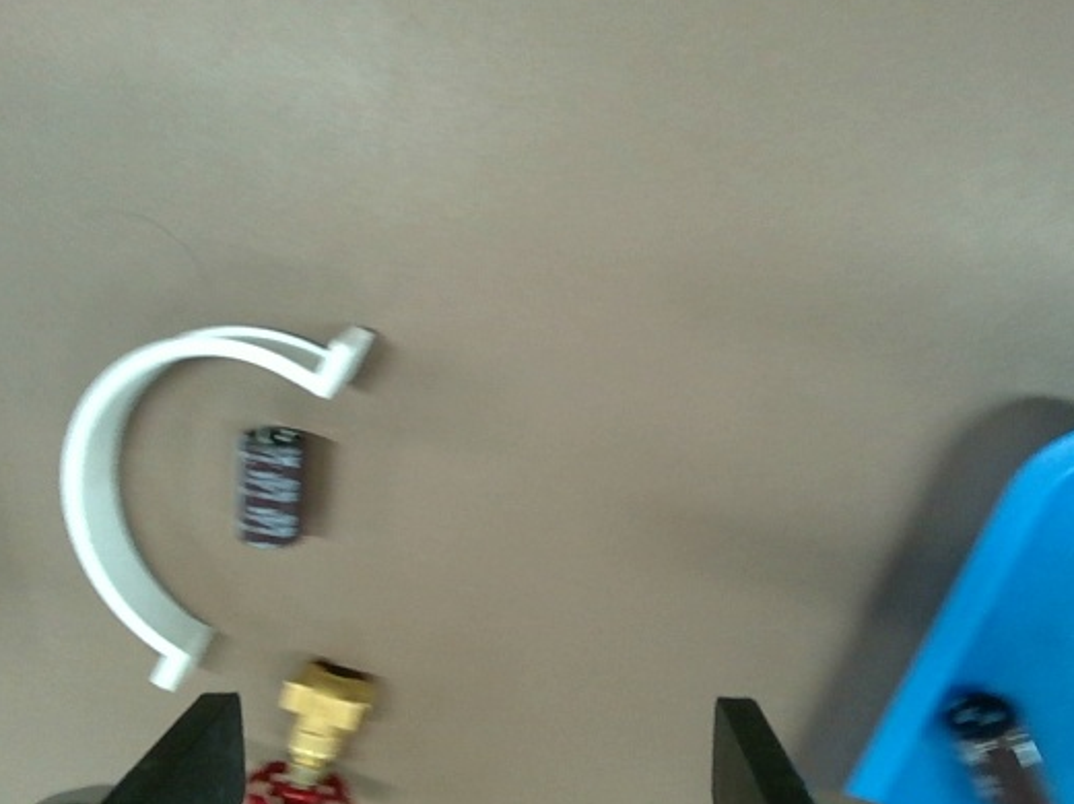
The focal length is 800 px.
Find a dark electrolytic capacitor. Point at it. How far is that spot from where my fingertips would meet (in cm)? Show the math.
Where the fingertips would meet: at (478, 739), depth: about 16.4 cm
Dark electrolytic capacitor: at (271, 450), depth: about 32.8 cm
Forward = object depth - fingertip depth = 32.8 - 16.4 = 16.4 cm
Right of the fingertips: about -9.5 cm
Down from the fingertips: about -5.7 cm
Distance = sqrt(forward^2 + right^2 + down^2) = sqrt(16.4^2 + (-9.5)^2 + (-5.7)^2) = 19.8 cm
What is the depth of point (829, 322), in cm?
30.4
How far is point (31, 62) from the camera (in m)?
0.321
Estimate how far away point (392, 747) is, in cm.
39.3
